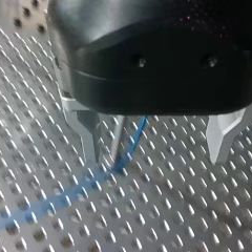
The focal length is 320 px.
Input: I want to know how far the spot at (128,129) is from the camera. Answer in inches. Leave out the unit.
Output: 12.4
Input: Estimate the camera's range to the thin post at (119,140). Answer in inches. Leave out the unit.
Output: 10.3
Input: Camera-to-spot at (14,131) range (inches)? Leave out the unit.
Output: 11.4
